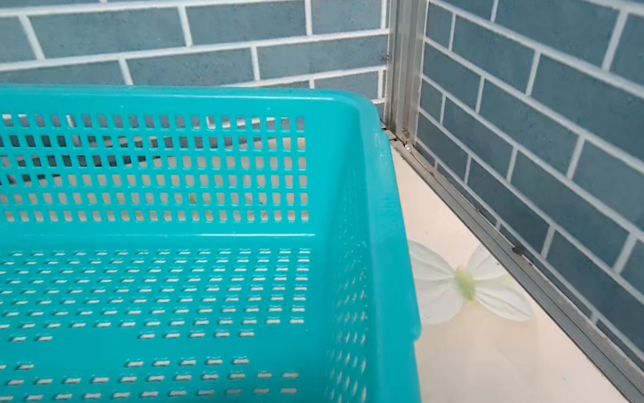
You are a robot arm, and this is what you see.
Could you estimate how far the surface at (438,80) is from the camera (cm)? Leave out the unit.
47.7
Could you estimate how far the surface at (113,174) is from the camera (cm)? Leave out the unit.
32.4
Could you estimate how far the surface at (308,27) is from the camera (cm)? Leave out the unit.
43.1
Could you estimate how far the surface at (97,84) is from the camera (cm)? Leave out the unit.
41.6
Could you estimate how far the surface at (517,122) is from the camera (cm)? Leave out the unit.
36.2
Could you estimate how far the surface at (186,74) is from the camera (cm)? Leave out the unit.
43.0
